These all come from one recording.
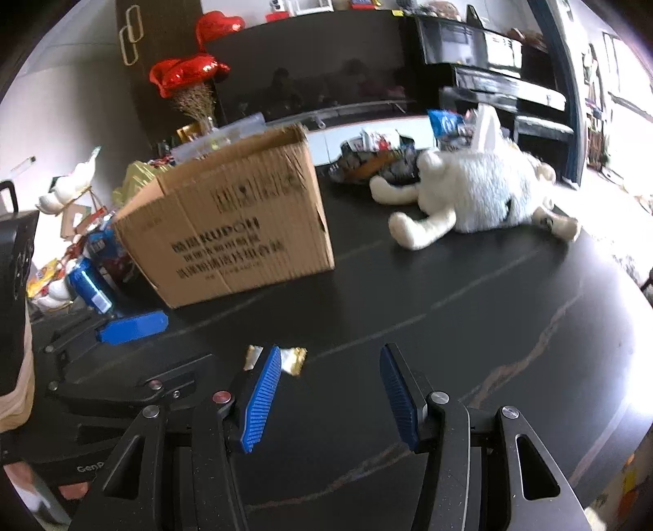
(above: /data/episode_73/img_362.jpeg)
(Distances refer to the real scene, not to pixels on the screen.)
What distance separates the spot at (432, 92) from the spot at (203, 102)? Straight line: 1376 mm.
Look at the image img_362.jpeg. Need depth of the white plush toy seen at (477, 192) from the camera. 257 mm from the camera.
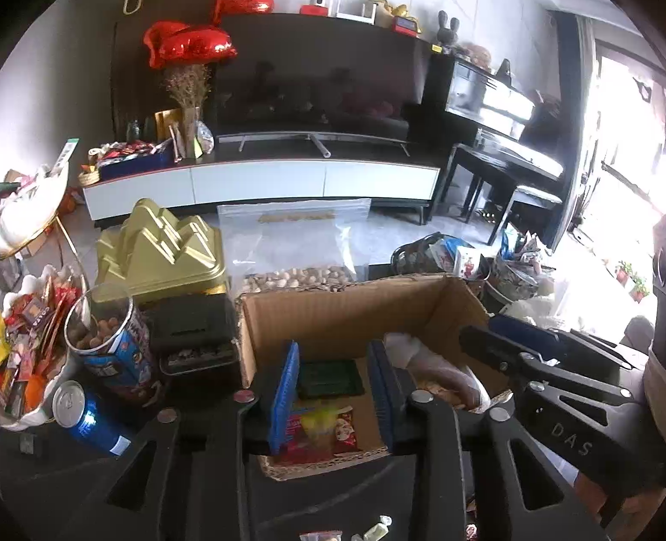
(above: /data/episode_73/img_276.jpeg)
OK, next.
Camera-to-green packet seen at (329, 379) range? Close to 300 mm.
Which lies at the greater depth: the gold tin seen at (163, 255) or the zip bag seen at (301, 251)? The zip bag, I'd say.
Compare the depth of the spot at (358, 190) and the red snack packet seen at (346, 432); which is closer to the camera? That would be the red snack packet seen at (346, 432).
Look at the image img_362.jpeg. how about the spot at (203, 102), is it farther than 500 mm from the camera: yes
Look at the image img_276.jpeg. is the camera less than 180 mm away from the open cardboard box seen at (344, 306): no
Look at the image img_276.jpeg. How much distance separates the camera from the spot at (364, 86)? Looks like 1210 mm.
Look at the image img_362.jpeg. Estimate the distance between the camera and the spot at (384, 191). 373 mm, roughly.
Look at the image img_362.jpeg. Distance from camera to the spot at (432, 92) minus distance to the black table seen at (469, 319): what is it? The spot at (432, 92) is 882 mm farther back.
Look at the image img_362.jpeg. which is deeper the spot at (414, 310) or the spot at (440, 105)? the spot at (440, 105)
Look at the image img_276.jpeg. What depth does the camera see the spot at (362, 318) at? It's about 283 mm away.
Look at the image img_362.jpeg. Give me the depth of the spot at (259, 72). It's 1076 mm away.
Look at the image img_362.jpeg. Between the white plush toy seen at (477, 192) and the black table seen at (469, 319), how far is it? Just about 159 mm.
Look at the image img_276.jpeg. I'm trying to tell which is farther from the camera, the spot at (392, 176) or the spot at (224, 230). The spot at (392, 176).
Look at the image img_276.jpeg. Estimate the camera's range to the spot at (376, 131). Estimated at 1412 mm.
